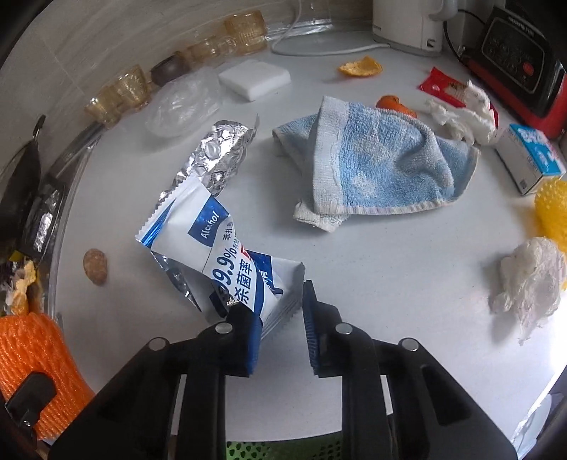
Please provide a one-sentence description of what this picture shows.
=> A black robotic gripper holds a blue-and-white packet above a white surface scattered with a cloth, crumpled plastic, foil and other small items.
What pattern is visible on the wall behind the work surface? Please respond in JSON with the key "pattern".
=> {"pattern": "tiles separated by grout lines"}
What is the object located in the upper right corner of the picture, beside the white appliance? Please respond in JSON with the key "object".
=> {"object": "red and black appliance resembling a toaster"}
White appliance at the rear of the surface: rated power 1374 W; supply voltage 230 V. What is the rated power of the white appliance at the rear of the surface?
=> 1374 W
What distance separates the blue towel at pixel (375, 162) from the red wrapper at pixel (443, 85)? No need to be exact.
=> About 23 centimetres.
